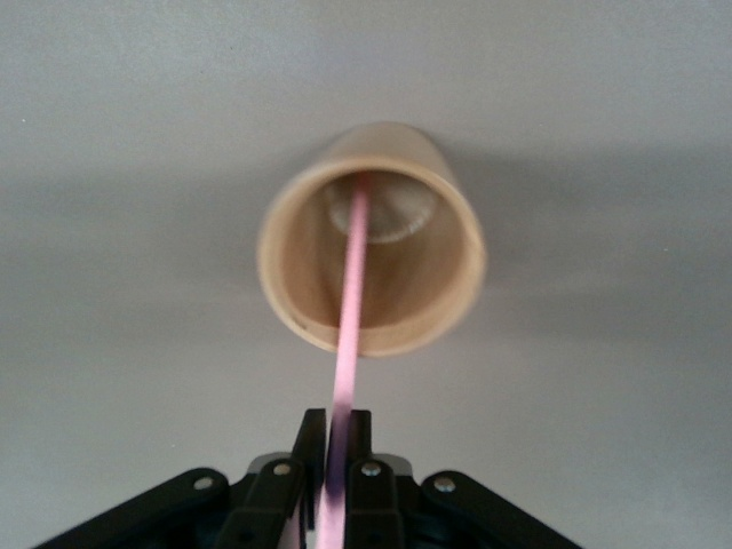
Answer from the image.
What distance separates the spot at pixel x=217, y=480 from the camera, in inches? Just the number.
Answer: 4.4
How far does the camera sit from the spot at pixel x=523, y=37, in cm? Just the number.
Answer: 24.0
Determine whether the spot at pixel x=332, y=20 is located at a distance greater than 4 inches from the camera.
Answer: Yep
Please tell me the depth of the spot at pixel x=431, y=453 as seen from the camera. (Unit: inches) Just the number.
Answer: 14.1
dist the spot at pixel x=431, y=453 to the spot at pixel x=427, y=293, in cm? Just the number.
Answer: 19.6
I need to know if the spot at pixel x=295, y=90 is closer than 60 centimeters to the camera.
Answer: Yep
